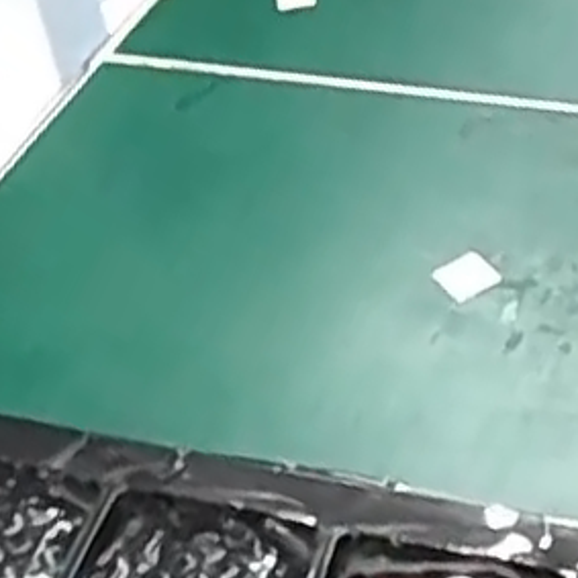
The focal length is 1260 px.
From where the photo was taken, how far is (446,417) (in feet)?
1.151

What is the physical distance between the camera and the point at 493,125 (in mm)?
435

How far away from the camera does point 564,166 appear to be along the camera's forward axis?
1.369ft

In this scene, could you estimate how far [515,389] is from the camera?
35.1 centimetres

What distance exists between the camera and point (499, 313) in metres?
0.372

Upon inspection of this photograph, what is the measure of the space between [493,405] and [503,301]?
0.039 metres

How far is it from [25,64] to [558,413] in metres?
0.250

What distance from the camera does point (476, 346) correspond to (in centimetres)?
36.5

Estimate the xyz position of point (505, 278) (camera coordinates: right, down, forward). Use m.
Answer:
(0.065, -0.003, 0.380)

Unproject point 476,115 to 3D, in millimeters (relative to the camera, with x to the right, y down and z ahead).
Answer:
(67, -61, 441)

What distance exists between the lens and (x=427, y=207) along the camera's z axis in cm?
40.7

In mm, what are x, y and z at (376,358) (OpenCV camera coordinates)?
(26, 20, 369)

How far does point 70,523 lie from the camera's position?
31.3cm

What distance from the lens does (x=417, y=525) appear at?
0.287 m
